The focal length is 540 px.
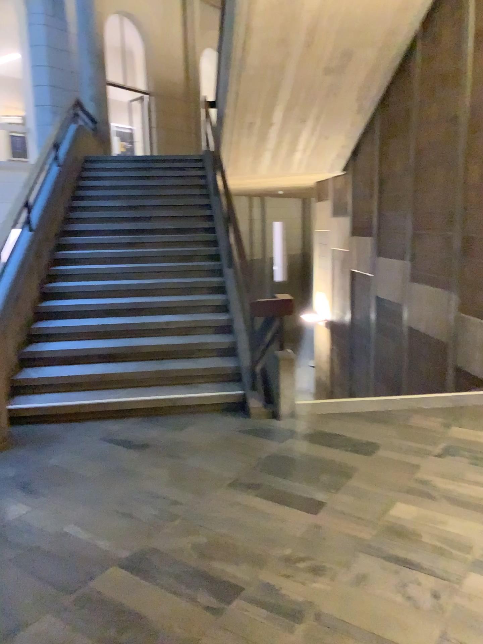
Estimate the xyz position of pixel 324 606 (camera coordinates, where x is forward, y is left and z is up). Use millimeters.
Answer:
(2139, -336, -1164)

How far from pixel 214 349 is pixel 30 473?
2047 mm

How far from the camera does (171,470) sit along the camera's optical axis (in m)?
3.34

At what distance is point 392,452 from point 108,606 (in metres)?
2.05

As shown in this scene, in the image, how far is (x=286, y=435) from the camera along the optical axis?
12.7 feet

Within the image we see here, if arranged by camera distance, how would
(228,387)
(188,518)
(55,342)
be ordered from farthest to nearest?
1. (55,342)
2. (228,387)
3. (188,518)

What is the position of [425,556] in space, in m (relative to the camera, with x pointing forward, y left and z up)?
(2.43, -0.84, -1.09)

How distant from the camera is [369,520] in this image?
2.71 metres

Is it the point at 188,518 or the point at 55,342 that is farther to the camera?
the point at 55,342

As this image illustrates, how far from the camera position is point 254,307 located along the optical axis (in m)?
4.17

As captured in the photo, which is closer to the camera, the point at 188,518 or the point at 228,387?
the point at 188,518

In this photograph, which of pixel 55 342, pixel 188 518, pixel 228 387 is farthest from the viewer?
pixel 55 342

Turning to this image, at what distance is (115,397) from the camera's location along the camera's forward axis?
14.3 feet

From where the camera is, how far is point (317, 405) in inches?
177

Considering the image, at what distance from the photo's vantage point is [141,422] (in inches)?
164

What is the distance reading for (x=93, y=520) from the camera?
2.79 m

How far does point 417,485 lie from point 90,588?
6.03 ft

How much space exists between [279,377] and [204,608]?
2.19 m

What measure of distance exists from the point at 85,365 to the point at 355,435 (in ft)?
7.82

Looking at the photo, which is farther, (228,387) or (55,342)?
(55,342)

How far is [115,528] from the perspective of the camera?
2.72 meters

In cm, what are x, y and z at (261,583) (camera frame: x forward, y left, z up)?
(228, -9, -114)

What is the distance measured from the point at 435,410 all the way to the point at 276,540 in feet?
7.23
